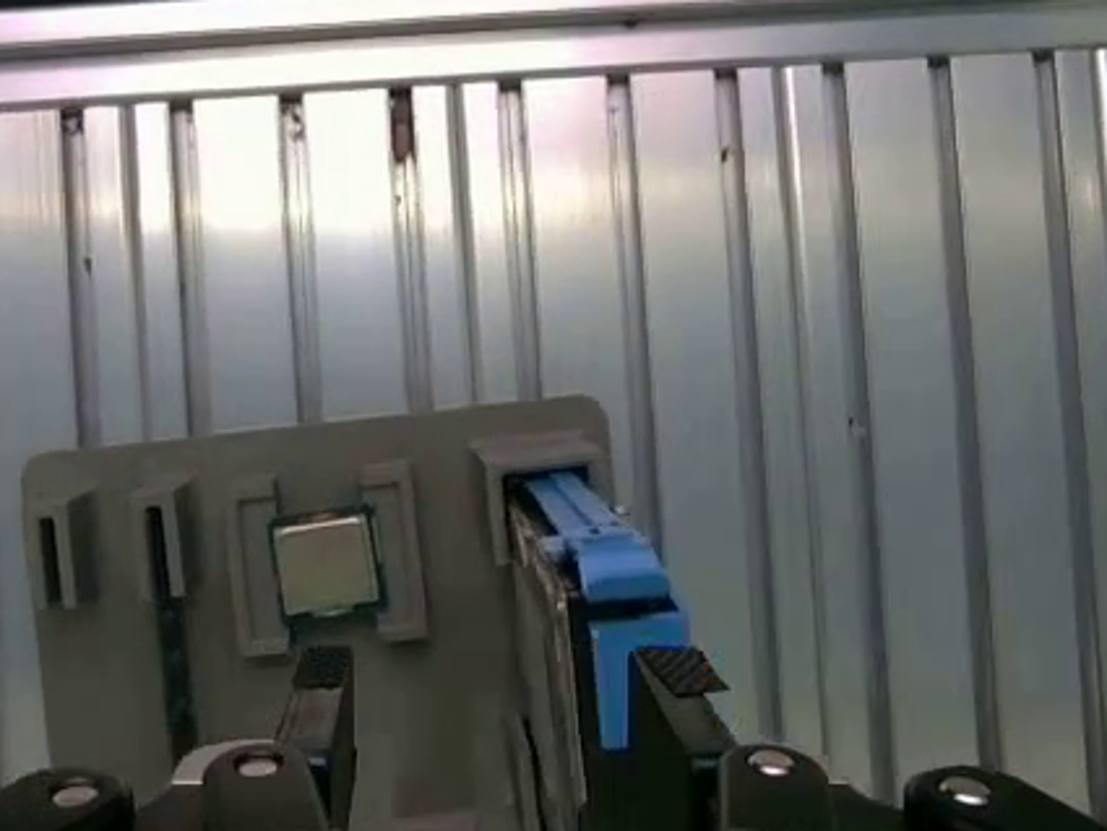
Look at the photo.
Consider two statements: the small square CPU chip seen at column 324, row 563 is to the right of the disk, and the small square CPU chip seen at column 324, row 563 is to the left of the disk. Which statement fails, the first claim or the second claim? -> the first claim
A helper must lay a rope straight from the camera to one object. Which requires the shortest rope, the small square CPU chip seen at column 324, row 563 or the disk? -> the disk
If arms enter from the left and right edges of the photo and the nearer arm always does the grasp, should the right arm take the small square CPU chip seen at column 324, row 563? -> no
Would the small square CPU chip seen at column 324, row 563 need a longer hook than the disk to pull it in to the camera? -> yes
